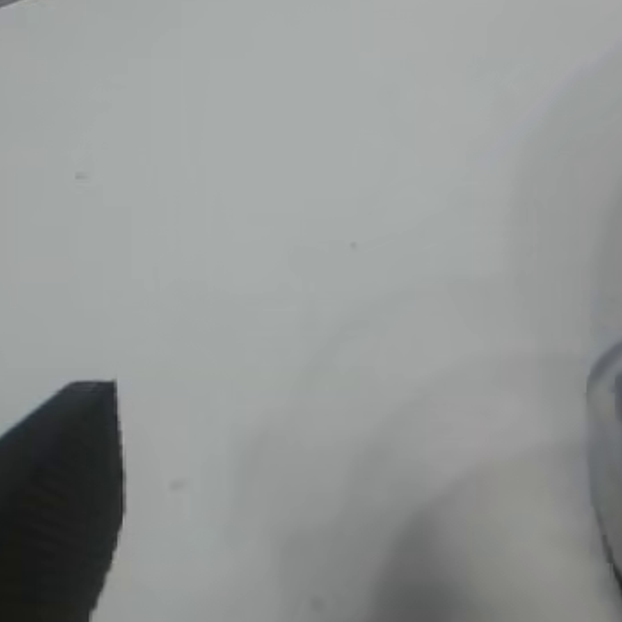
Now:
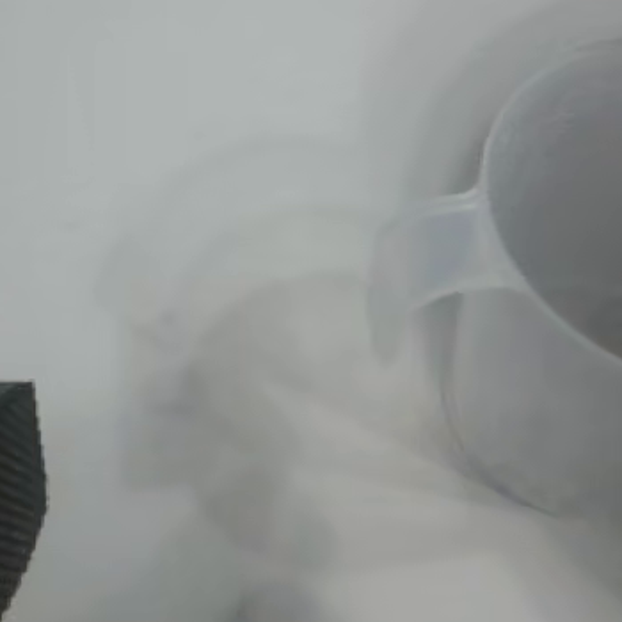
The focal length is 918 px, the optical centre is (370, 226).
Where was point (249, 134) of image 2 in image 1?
[380, 299]
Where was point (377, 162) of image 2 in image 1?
[542, 303]
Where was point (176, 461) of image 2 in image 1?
out of view
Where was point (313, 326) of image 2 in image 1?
[506, 541]
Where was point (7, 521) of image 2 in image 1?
on the gripper
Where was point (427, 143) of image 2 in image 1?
[599, 265]
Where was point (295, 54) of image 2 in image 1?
[417, 191]
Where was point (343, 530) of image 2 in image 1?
out of view
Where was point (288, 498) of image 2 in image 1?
out of view
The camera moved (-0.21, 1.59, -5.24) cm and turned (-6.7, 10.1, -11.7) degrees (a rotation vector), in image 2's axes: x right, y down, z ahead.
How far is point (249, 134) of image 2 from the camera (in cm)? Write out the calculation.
In image 1: (380, 299)
Lens distortion: small
With the camera's turn undone = (380, 299) rotated by (6.7, -10.1, 11.7) degrees = (214, 176)
Disparity in y = 176 − 134 = 42 px
Pixels from centre = 176 − 226 = -50 px
Depth = (focal length × move down − pixels from centre × move ahead) / disparity = (918 × 1.59 − (-50) × (-5.24)) / 42 = (1459.62 − 262) / 42 = 1197.62 / 42 = 28.5 cm
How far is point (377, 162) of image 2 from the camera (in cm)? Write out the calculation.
In image 1: (542, 303)
Lens distortion: small
With the camera's turn undone = (542, 303) rotated by (6.7, -10.1, 11.7) degrees = (371, 212)
Disparity in y = 212 − 162 = 50 px
Pixels from centre = 212 − 226 = -14 px
Depth = (focal length × move down − pixels from centre × move ahead) / disparity = (918 × 1.59 − (-14) × (-5.24)) / 50 = (1459.62 − 73.36) / 50 = 1386.26 / 50 = 27.7 cm
